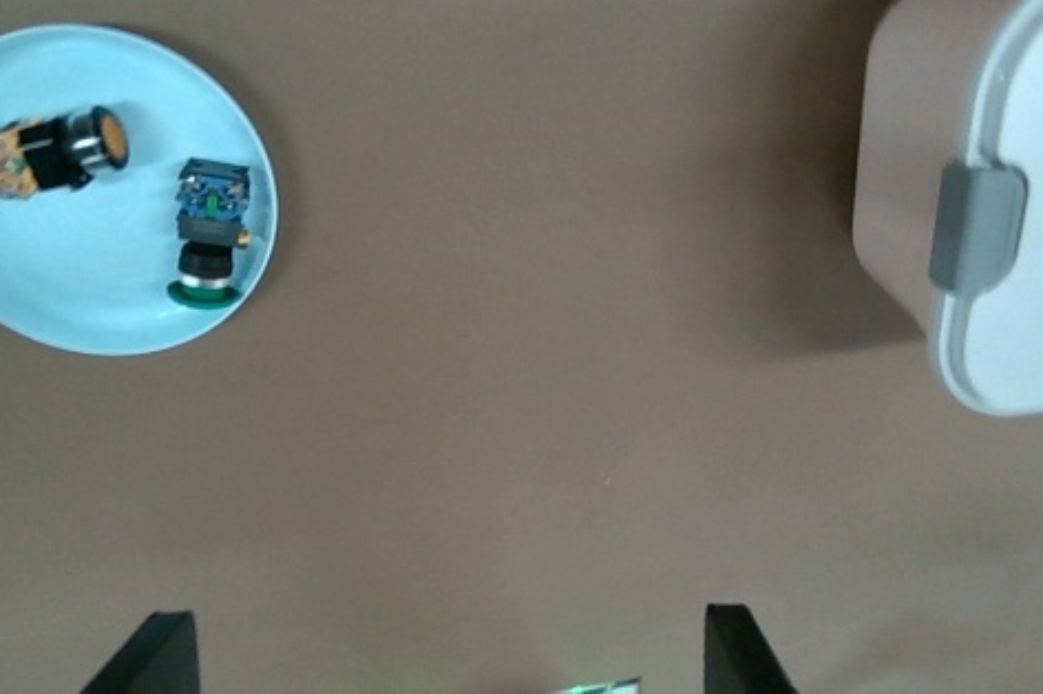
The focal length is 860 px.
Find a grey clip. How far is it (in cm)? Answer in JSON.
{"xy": [982, 228], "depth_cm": 39.2}
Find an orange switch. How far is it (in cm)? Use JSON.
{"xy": [51, 155], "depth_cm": 43.4}
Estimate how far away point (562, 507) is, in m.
0.62
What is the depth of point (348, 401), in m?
0.55
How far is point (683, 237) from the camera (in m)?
0.54
